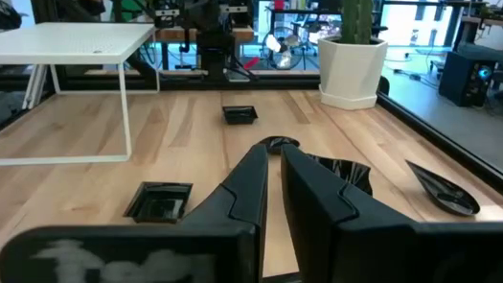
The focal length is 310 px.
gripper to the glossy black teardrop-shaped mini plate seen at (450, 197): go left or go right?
Right.
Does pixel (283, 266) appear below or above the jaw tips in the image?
Below.
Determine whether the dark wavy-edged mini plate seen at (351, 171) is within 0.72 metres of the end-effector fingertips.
Yep.
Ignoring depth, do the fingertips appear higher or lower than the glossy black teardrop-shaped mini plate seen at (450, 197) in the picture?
Higher.
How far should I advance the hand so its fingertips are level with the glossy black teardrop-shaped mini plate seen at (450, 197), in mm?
216 millimetres.
